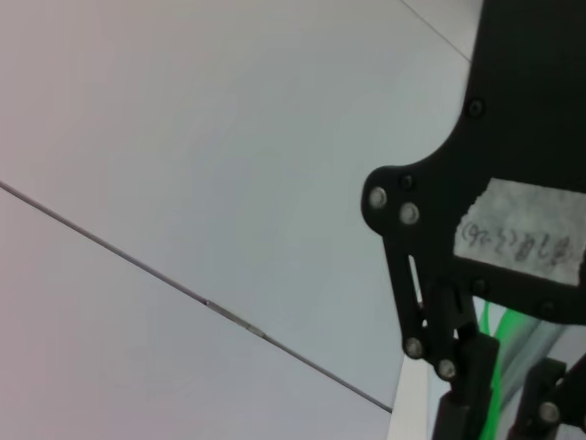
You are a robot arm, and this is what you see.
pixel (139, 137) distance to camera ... 40.4 centimetres
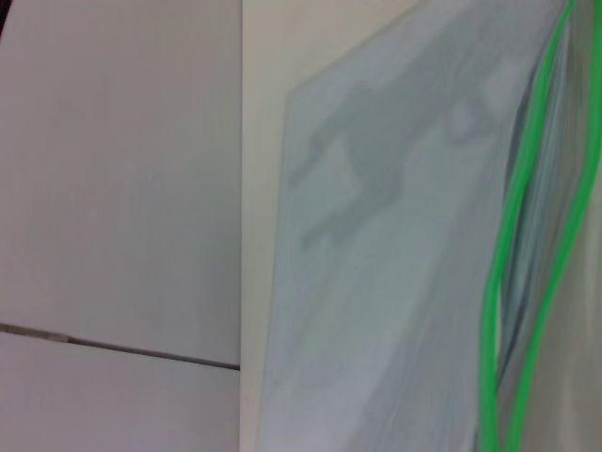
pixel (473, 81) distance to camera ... 29.2 centimetres
